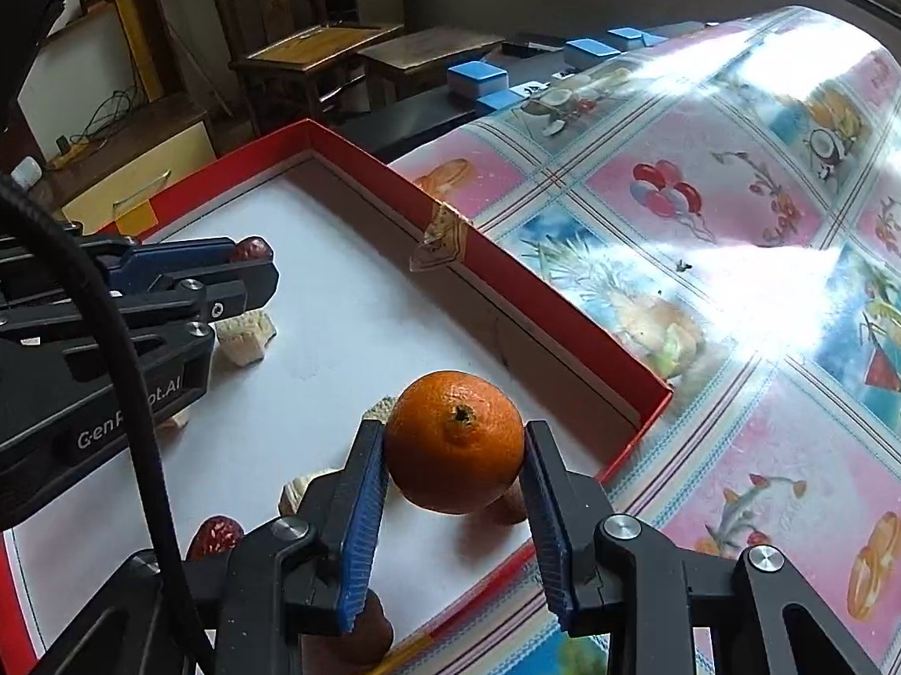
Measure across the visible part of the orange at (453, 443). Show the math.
Actual size ≈ 3.3 cm
Endpoints: (430, 510), (477, 377)
Size in pixels = √((477 − 430)² + (510 − 377)²) = 141 px
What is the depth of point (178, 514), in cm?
15.1
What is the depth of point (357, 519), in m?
0.082
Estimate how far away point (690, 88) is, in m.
0.282
